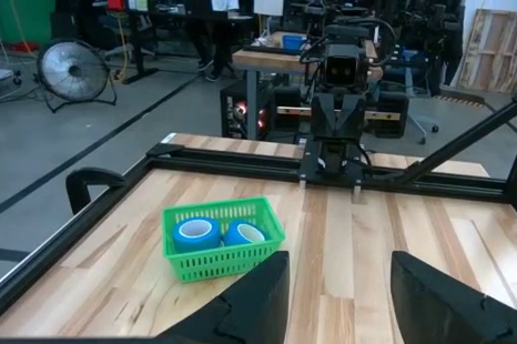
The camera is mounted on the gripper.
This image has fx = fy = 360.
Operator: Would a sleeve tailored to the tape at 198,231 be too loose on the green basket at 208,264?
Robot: no
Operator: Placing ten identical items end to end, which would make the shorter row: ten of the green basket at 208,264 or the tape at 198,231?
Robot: the tape
